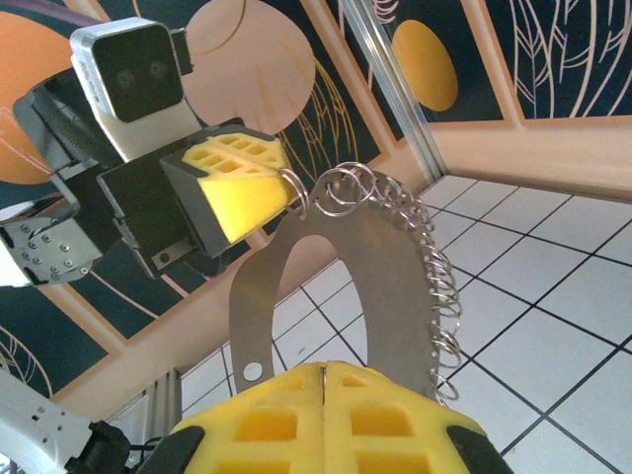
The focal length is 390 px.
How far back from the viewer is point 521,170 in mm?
677

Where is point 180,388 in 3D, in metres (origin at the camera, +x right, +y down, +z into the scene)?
(-0.260, 0.283, 0.744)

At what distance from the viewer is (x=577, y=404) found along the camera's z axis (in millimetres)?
351

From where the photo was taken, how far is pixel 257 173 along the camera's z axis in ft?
0.577

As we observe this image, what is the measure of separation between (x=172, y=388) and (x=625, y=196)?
0.817m

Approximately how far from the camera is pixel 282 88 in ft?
2.491

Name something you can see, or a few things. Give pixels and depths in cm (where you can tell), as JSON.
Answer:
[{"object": "curved flat metal strip", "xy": [326, 267], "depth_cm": 81.5}, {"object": "rings", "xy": [434, 286]}]

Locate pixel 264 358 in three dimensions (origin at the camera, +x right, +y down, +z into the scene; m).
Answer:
(-0.026, 0.059, 0.196)

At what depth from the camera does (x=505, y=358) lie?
42.6 centimetres

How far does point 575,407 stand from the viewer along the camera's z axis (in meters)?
0.350

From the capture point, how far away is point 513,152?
2.192ft

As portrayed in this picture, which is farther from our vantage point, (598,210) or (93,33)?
(598,210)

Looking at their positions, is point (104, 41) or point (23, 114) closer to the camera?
point (104, 41)

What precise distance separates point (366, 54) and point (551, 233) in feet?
1.628

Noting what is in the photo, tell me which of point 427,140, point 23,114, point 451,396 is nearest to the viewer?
point 23,114

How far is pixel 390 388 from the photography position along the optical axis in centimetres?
7.6

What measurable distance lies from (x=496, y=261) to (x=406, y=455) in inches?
21.95

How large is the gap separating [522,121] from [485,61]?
0.110 m
